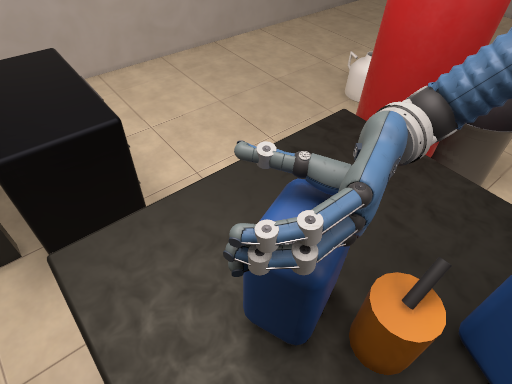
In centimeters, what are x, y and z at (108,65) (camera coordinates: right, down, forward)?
(-126.4, -108.4, 297.8)

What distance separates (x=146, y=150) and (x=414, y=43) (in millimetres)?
1654

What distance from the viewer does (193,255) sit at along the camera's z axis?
2.393 ft

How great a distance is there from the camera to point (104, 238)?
0.75m

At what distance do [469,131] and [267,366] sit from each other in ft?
5.67

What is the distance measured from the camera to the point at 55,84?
1.49 m

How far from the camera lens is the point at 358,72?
2.65m

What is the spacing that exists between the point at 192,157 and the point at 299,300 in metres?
1.88

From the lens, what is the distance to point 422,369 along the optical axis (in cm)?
58.5

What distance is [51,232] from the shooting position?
1.42 metres

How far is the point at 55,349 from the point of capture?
1.40m

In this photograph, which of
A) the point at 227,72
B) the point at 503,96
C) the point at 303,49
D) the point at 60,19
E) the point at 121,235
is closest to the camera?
the point at 503,96

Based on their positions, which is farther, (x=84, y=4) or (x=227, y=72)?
(x=227, y=72)

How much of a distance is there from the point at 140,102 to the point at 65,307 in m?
1.68

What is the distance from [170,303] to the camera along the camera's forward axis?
2.144 ft

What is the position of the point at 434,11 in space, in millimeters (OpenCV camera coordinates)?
(702, -710, 1366)

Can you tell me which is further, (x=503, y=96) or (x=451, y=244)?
(x=451, y=244)

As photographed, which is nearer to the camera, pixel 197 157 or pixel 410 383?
pixel 410 383

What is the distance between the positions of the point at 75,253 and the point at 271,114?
2096 mm

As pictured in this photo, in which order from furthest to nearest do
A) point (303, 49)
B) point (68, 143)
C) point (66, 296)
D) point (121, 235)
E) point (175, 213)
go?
point (303, 49) → point (68, 143) → point (175, 213) → point (121, 235) → point (66, 296)

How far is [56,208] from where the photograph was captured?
1372 mm

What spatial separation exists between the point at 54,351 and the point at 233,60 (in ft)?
8.84

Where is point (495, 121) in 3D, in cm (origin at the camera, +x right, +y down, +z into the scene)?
(140.7, -41.4, 204.0)
